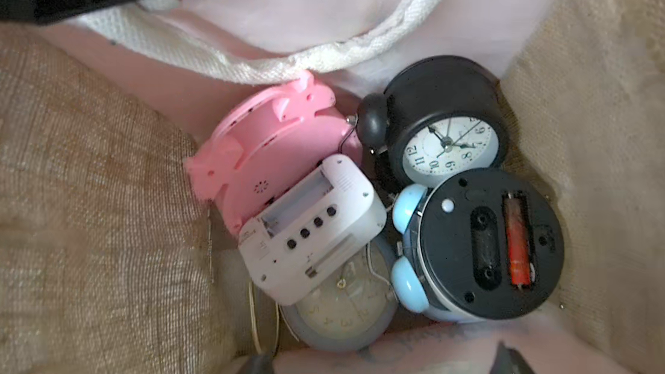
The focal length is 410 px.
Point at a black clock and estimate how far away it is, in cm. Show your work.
Position in the image: (433, 118)
Endpoints: (364, 145), (497, 100)
Apparent span = √((497 − 364)² + (145 − 100)²) = 140 px
Actual span ≈ 8.9 cm
Depth = focal length × actual span / apparent span = 410 × 8.9 / 140 = 26.1 cm
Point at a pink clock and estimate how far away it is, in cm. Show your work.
Position in the image: (285, 128)
Endpoints: (196, 194), (337, 110)
Apparent span = √((337 − 196)² + (194 − 110)²) = 164 px
Actual span ≈ 9.5 cm
Depth = focal length × actual span / apparent span = 410 × 9.5 / 164 = 23.8 cm
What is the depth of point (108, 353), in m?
0.178
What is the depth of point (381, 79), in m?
0.277
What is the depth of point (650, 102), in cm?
13.9
